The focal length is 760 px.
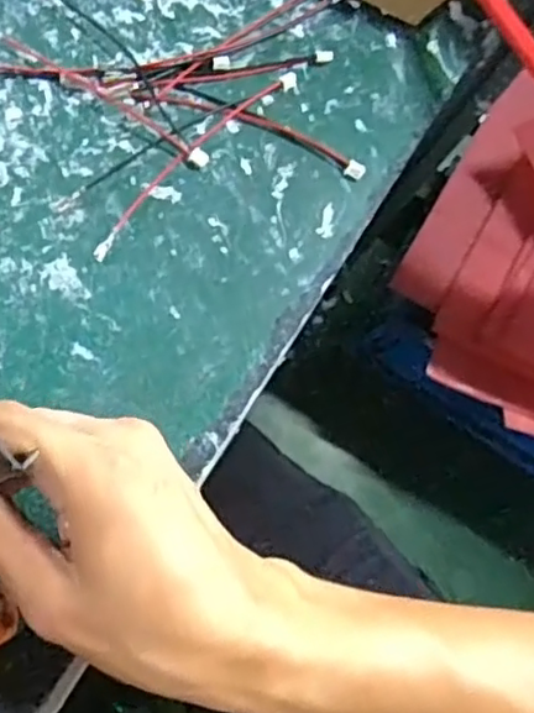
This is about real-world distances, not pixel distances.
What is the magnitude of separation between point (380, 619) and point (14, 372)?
178mm

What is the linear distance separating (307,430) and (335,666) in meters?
0.823

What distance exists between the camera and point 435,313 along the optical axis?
0.901 metres

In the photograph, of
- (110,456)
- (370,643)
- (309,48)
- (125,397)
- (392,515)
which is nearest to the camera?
(110,456)

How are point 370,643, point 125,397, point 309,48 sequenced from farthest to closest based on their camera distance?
point 309,48 > point 125,397 > point 370,643

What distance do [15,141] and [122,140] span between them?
53 millimetres

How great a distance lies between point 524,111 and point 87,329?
72.6 cm

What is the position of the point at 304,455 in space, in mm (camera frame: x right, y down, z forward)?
(45, 129, 1083)

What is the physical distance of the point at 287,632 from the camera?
0.889 feet

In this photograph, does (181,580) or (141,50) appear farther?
(141,50)

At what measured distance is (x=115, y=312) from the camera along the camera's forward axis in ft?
1.133

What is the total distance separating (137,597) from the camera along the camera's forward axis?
9.49 inches

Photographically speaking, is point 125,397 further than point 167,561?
Yes

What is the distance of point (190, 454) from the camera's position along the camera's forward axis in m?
0.342

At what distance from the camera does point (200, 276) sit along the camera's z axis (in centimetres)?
35.5

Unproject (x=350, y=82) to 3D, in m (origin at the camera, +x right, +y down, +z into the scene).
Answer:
(0.042, -0.141, 0.386)

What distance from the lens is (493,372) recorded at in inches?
35.26

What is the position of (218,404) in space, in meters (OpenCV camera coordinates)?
(-0.023, 0.020, 0.348)

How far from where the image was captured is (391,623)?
29.7cm

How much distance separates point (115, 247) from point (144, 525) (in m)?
0.152

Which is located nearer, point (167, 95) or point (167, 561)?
point (167, 561)

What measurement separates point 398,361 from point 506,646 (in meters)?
0.856

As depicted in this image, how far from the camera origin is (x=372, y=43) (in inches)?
15.46
